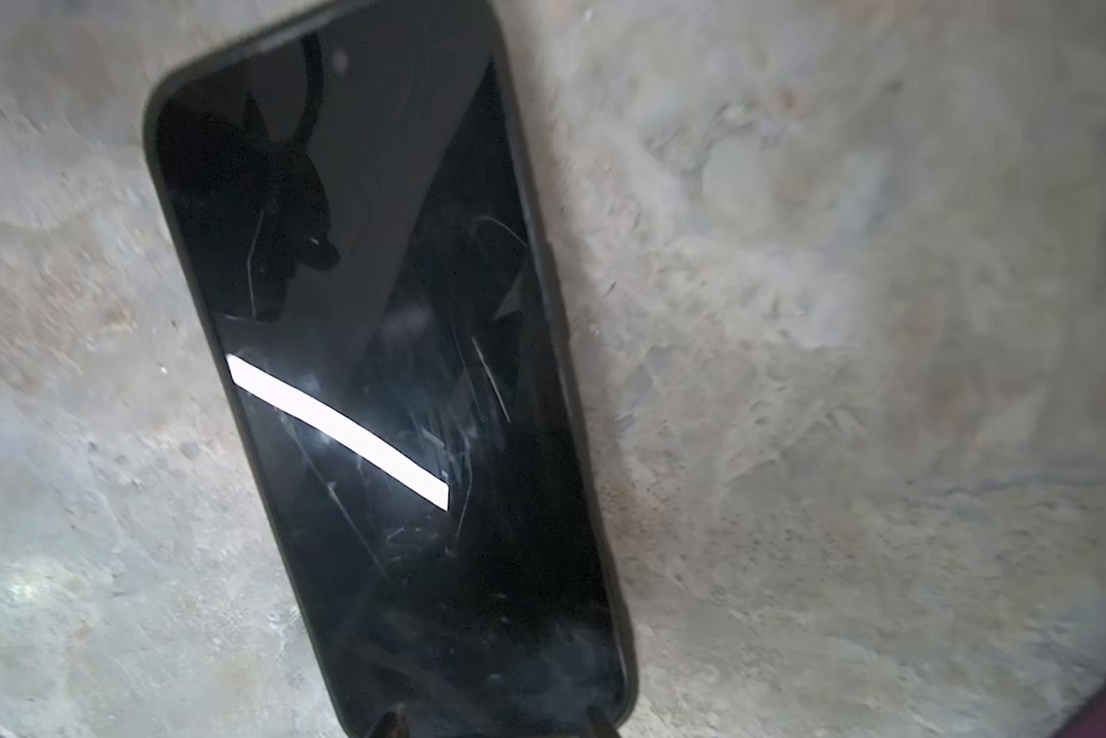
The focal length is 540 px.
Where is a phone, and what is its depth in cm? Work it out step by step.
Location: (382, 351)
Edge pixels: (230, 410), (568, 335)
Apparent span = sqrt((568 - 230)^2 + (410 - 335)^2) = 346 px
Real span ≈ 7.7 cm
Depth = focal length * real span / apparent span = 540 * 7.7 / 346 = 12.0 cm
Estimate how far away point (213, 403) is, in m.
0.132
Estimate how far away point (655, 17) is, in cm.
9.9
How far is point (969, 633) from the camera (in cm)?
11.4
